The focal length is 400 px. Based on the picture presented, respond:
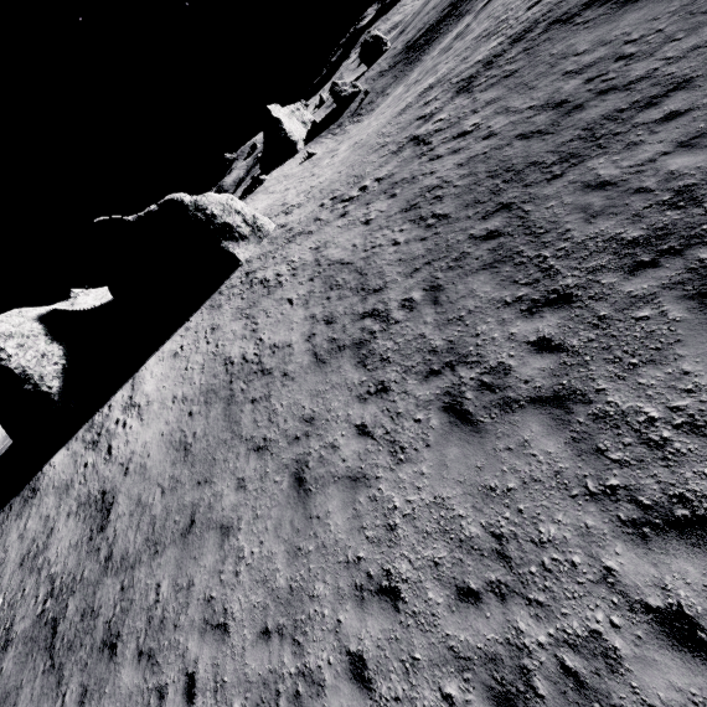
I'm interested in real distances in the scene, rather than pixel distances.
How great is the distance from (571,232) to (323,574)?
8.26 meters

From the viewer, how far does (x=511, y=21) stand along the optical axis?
19902 mm

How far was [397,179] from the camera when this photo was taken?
17.2m

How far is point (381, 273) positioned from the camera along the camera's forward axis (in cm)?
1283

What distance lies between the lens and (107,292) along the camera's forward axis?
28250mm

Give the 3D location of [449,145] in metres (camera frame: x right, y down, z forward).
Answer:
(3.77, -8.21, 15.33)

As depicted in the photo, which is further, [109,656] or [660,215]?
[109,656]

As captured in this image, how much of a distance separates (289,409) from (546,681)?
8.24m

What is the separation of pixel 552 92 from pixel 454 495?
12703mm

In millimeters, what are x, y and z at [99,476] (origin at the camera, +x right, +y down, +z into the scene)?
(-10851, 5233, 17033)

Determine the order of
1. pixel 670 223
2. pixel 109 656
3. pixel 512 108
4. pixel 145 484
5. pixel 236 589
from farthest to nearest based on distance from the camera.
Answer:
1. pixel 145 484
2. pixel 512 108
3. pixel 109 656
4. pixel 236 589
5. pixel 670 223

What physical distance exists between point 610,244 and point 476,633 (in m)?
6.71

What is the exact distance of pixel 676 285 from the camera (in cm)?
602

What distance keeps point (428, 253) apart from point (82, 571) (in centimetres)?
1510

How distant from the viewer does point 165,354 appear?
72.6 feet

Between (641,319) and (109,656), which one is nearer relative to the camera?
(641,319)

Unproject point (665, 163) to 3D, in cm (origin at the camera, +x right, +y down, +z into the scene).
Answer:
(595, -365, 751)

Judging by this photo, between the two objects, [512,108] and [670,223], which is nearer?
[670,223]

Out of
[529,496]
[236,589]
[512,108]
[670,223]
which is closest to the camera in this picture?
[529,496]

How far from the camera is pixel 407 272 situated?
11795mm

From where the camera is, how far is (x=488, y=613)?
526 cm

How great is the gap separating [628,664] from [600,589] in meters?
0.65

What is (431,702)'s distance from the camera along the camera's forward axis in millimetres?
5129
